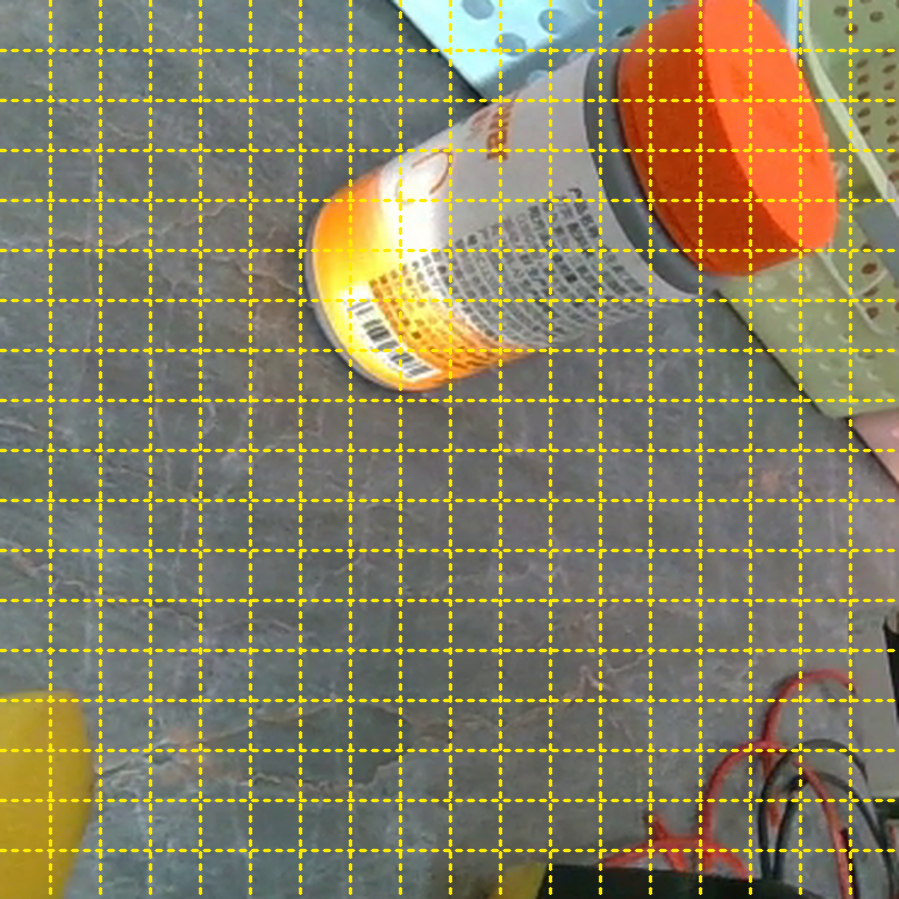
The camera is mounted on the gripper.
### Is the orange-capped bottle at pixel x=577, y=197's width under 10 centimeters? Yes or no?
yes

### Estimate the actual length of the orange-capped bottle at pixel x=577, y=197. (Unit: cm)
11.5

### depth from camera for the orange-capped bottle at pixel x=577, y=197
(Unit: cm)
17.3

